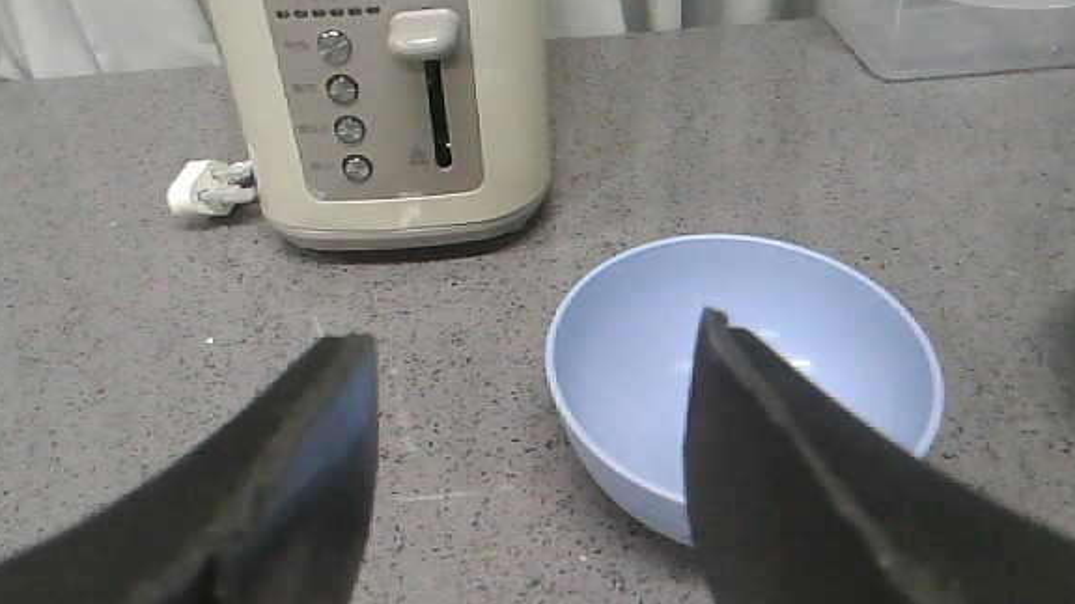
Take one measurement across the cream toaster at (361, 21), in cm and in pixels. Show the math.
Physical span: about 14.2 cm
Edge pixels: (216, 33), (542, 7)
Apparent span = sqrt((542 - 216)^2 + (33 - 7)^2) = 327 px
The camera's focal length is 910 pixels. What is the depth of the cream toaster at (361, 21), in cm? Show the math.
Distance from the camera = focal length * physical span / apparent span = 910 * 14.2 / 327 = 39.5 cm
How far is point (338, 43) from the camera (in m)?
0.386
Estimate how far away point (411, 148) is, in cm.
41.7
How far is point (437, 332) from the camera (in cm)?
42.0
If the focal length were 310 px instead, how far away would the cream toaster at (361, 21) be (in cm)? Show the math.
Distance from the camera = focal length * physical span / apparent span = 310 * 14.2 / 327 = 13.5 cm
